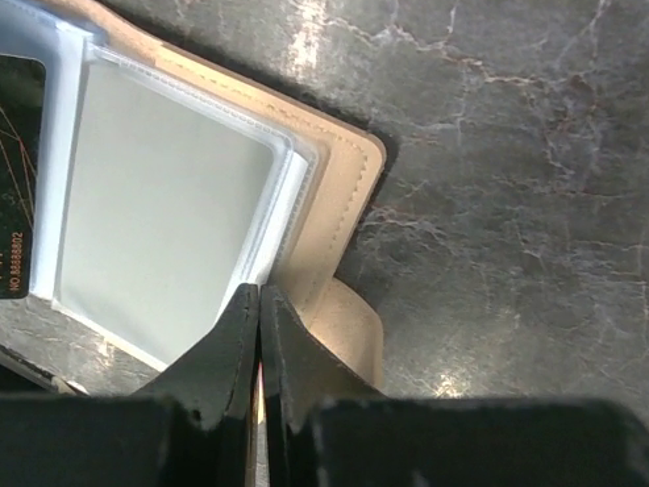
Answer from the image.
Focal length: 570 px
> how far away is the open holder at (354, 179) from the camera in this shot
Give it in cm.
around 13.1 centimeters
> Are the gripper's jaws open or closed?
Closed, or very nearly closed.
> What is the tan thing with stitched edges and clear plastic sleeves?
A card holder.
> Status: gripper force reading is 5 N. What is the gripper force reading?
5 N
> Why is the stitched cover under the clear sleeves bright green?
It isn't green; it's tan.
